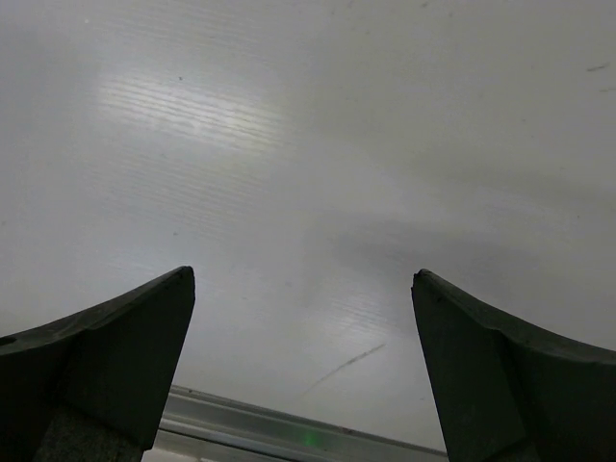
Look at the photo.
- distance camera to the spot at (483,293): 30.0 cm.
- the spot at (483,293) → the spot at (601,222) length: 10.2 cm.
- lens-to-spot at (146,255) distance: 30.8 cm.
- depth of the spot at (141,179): 29.6 cm.
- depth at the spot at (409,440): 32.9 cm.
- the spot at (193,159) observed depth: 29.1 cm.
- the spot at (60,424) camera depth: 7.3 cm.
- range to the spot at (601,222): 28.5 cm.
